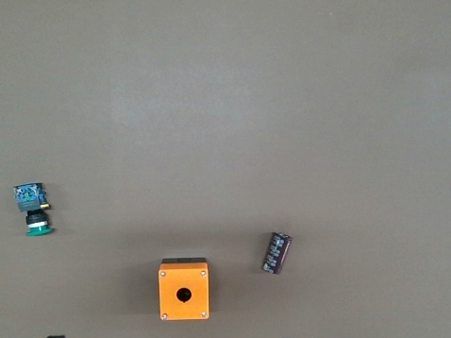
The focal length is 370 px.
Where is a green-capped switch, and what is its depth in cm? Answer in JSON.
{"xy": [34, 210], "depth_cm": 54.4}
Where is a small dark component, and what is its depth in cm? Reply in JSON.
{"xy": [277, 252], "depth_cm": 56.4}
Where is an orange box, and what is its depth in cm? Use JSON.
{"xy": [183, 291], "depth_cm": 54.4}
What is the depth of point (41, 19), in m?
0.525
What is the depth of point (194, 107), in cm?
55.1
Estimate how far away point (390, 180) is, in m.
0.576
